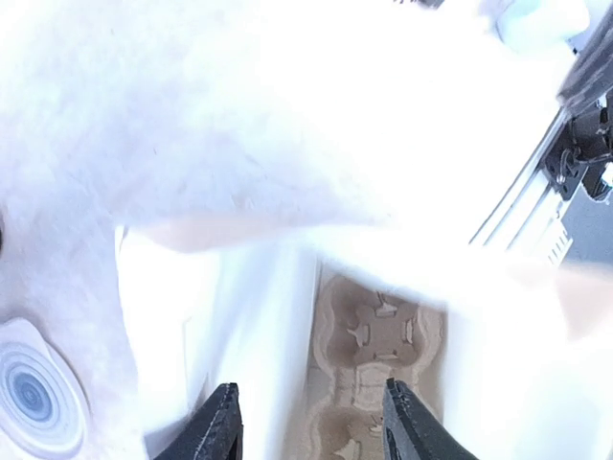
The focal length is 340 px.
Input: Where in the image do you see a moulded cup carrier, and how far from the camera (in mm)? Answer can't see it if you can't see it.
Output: (x=369, y=350), 324 mm
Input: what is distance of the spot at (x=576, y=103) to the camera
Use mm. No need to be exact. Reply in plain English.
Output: Somewhere near 343 mm.
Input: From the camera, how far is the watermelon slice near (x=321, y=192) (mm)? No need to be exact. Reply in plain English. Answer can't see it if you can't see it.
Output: can't see it
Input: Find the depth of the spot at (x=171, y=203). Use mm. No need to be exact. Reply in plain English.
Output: I'd say 308 mm.
